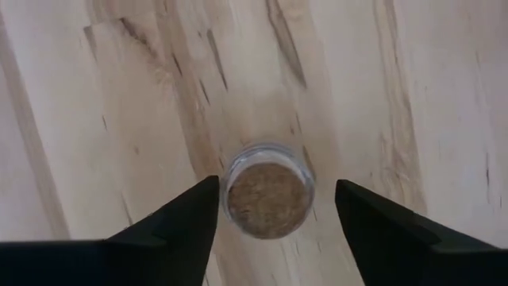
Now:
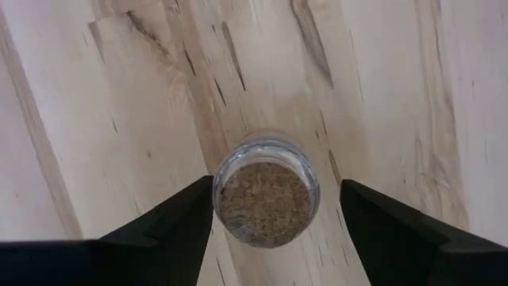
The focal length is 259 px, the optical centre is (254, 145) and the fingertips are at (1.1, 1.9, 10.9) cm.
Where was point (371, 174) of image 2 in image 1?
[342, 168]
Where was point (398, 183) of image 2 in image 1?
[366, 176]
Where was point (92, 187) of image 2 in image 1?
[79, 178]
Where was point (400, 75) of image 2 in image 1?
[365, 79]
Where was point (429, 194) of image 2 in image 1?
[393, 186]
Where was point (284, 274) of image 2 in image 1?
[263, 265]
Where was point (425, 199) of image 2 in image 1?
[389, 191]
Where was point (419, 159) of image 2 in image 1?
[383, 155]
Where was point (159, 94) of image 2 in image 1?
[147, 93]
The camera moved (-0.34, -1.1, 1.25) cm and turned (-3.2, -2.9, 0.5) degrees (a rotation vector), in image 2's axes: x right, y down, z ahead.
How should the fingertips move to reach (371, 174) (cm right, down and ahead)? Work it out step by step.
Same point in image 1: (342, 168)
Lens distortion: small
Without the rotation = (342, 168) rotated by (3.2, 2.9, -0.5) degrees = (357, 153)
Shift in y = 153 - 174 = -21 px
Pixels from centre = 153 - 145 = 8 px
Depth = (focal length * move down - pixels from centre * move ahead) / shift = (259 * (-1.1) - 8 * 1.25) / (-21) = (-284.9 - 10) / (-21) = -294.9 / (-21) = 14.0 cm
Right of the camera = (x - centre x) * depth / focal length = (371 - 254) * 14.0 / 259 = 6.3 cm
Down from the camera = (y - centre y) * depth / focal length = (174 - 145) * 14.0 / 259 = 1.6 cm
From the fingertips = (right, down, depth) - fingertips = (6.3, 1.6, 14.0) - (1.1, 1.9, 10.9) = (5.2, -0.3, 3.1) cm
Would the fingertips close on that exact spot? no
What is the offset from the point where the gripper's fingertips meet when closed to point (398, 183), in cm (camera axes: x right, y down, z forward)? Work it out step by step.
Same point in image 1: (366, 176)
Lens distortion: small
Without the rotation = (366, 176) rotated by (3.2, 2.9, -0.5) degrees = (382, 161)
Shift in y = 161 - 183 = -22 px
Pixels from centre = 161 - 145 = 16 px
Depth = (focal length * move down - pixels from centre * move ahead) / shift = (259 * (-1.1) - 16 * 1.25) / (-22) = (-284.9 - 20) / (-22) = -304.9 / (-22) = 13.9 cm
Right of the camera = (x - centre x) * depth / focal length = (398 - 254) * 13.9 / 259 = 7.7 cm
Down from the camera = (y - centre y) * depth / focal length = (183 - 145) * 13.9 / 259 = 2.0 cm
From the fingertips = (right, down, depth) - fingertips = (7.7, 2.0, 13.9) - (1.1, 1.9, 10.9) = (6.6, 0.1, 3.0) cm
Would the fingertips close on that exact spot? no
